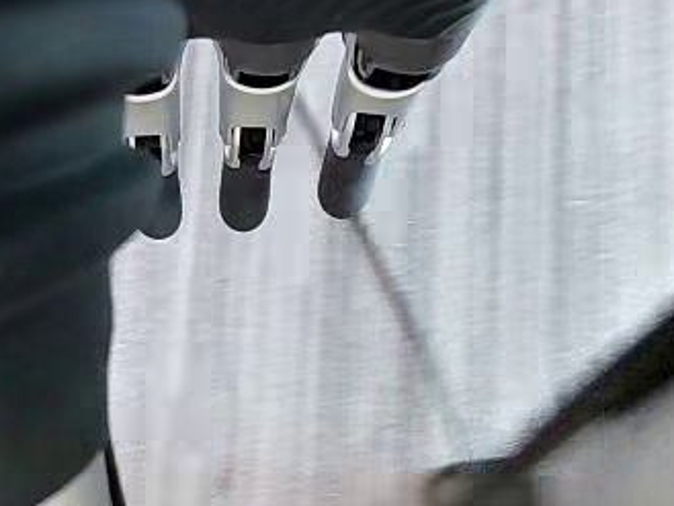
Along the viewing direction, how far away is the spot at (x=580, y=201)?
Approximately 57.0cm.
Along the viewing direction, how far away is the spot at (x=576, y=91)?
Approximately 58.5cm.
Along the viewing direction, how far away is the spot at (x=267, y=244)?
Approximately 60.1cm.
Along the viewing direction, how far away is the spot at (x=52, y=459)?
Approximately 6.1cm.
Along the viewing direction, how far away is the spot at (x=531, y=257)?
Approximately 56.7cm.
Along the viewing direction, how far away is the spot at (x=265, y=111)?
Approximately 15.6cm.
